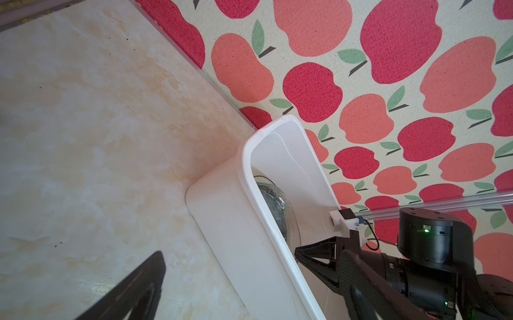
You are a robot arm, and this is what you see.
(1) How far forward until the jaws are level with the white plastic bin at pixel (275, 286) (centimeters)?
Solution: ~9.0 cm
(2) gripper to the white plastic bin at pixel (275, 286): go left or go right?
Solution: right
